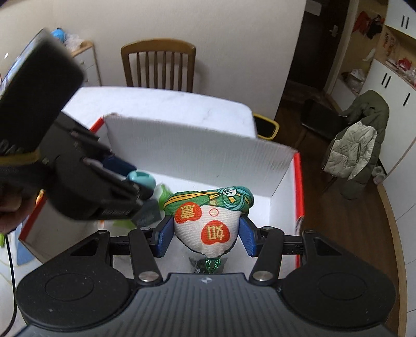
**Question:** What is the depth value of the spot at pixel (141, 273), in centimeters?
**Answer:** 5.8 centimeters

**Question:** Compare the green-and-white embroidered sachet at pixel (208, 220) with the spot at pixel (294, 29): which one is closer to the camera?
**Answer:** the green-and-white embroidered sachet at pixel (208, 220)

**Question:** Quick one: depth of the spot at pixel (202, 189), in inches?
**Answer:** 12.1 inches

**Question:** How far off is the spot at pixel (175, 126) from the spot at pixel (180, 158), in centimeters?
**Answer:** 5.6 centimeters

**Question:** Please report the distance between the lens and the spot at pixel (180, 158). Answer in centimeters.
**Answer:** 28.3 centimeters

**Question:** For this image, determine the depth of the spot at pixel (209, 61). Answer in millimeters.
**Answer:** 1022 millimeters

